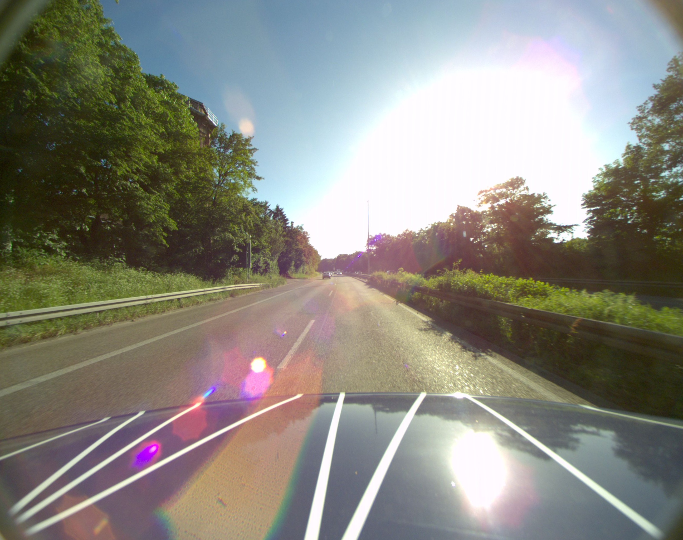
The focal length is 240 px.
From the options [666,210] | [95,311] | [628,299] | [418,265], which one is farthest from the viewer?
[418,265]

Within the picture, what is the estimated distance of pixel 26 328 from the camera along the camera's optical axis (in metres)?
6.20

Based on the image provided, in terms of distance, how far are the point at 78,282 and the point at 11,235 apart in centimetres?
266

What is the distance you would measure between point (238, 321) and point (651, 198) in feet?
93.0

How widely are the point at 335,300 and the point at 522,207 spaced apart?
3013cm

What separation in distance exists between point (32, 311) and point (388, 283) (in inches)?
685

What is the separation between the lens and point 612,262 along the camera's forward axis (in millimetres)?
18375

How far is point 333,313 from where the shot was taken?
9626mm

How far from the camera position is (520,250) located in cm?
2913

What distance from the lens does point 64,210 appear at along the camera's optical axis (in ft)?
35.4

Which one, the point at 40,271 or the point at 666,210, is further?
the point at 666,210

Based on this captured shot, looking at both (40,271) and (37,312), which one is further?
(40,271)

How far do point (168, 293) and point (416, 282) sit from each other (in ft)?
46.2

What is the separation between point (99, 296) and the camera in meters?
10.3

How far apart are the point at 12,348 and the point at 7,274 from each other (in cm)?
600

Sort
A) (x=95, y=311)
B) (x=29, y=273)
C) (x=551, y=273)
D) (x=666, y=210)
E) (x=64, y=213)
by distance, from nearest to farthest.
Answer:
(x=95, y=311) < (x=29, y=273) < (x=64, y=213) < (x=666, y=210) < (x=551, y=273)

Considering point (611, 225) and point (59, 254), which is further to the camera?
point (611, 225)

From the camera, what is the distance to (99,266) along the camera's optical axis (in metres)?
12.3

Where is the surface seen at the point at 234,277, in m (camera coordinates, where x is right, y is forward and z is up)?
(-11.10, 24.50, -0.53)

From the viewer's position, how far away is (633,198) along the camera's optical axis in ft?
58.9

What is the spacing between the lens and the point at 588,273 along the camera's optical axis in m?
20.4

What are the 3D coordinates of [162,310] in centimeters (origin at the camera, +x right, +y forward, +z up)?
(-780, 1038, -162)

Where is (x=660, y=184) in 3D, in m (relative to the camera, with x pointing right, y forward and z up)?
(24.66, 18.59, 6.79)
